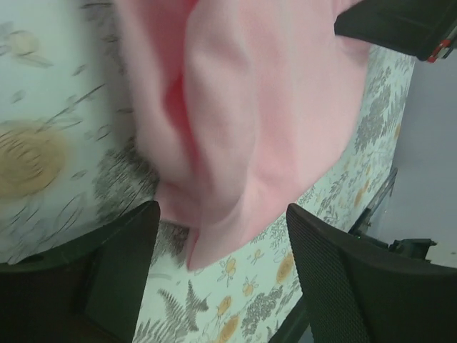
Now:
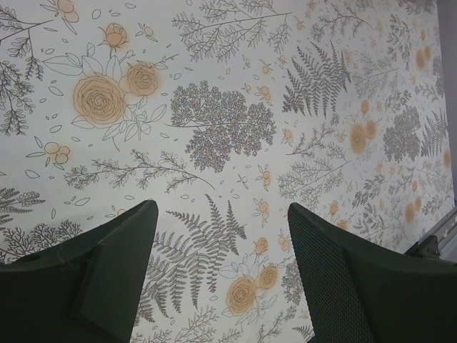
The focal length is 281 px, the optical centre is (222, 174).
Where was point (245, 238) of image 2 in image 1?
[207, 309]
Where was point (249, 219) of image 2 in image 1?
[213, 286]
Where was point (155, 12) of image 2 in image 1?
out of view
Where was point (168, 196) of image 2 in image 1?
hidden
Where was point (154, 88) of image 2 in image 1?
[55, 169]
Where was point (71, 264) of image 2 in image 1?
on the gripper
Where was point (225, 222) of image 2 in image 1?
[184, 307]
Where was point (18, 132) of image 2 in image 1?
out of view
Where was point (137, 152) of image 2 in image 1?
hidden
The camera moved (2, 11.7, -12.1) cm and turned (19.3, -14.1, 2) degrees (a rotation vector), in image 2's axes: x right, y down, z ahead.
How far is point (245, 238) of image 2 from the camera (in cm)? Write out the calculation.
Same point in image 1: (207, 309)
Lens distortion: small
Corrected for the turn = (207, 309) rotated by (-19.3, 14.1, -2) degrees = (291, 460)
Disparity in y = 460 - 238 = 222 px
Pixels from centre = 460 - 174 = 286 px
Depth = (focal length × move down - pixels from centre × move ahead) / disparity = (281 × 11.7 - 286 × (-12.1)) / 222 = (3287.7 - (-3460.6)) / 222 = 6748.3 / 222 = 30.4 cm
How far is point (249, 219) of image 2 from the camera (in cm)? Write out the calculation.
Same point in image 1: (213, 286)
Lens distortion: small
Corrected for the turn = (213, 286) rotated by (-19.3, 14.1, -2) degrees = (297, 424)
Disparity in y = 424 - 219 = 205 px
Pixels from centre = 424 - 174 = 250 px
Depth = (focal length × move down - pixels from centre × move ahead) / disparity = (281 × 11.7 - 250 × (-12.1)) / 205 = (3287.7 - (-3025)) / 205 = 6312.7 / 205 = 30.8 cm
